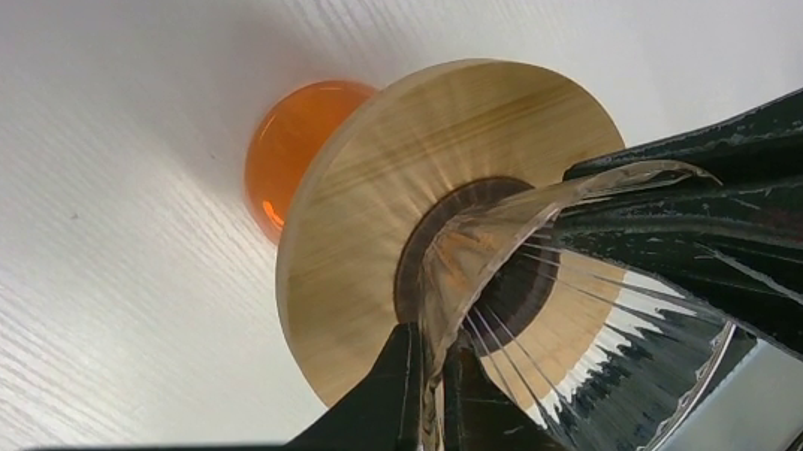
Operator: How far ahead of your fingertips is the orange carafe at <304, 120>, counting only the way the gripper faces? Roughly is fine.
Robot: It's 0.14 m.
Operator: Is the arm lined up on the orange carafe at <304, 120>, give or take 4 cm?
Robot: no
